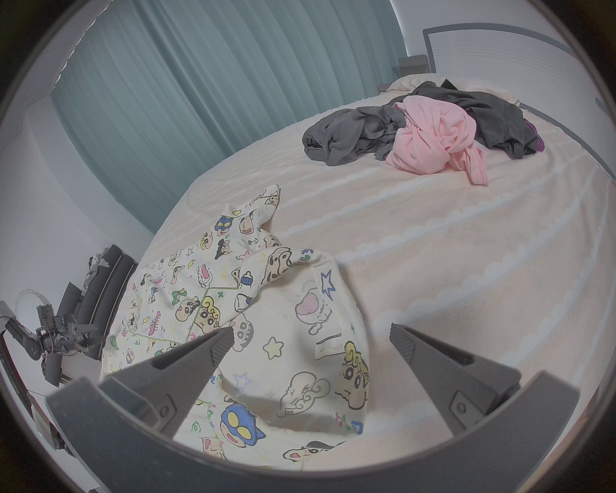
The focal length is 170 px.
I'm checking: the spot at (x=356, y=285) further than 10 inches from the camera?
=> no
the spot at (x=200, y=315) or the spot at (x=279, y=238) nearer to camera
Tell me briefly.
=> That would be the spot at (x=200, y=315).
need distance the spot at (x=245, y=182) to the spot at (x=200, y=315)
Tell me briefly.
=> About 15.9 inches, straight-line.
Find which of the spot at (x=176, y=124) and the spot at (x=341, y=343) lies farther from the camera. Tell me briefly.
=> The spot at (x=176, y=124) is further away.
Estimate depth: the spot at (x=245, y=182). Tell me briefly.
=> Roughly 18.4 inches from the viewpoint.
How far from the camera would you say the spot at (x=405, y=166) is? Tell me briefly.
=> 8.7 inches, roughly.
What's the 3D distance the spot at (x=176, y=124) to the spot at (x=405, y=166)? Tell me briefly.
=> They're about 68.5 inches apart.
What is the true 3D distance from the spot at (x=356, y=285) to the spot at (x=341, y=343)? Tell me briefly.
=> I get 2.3 inches.
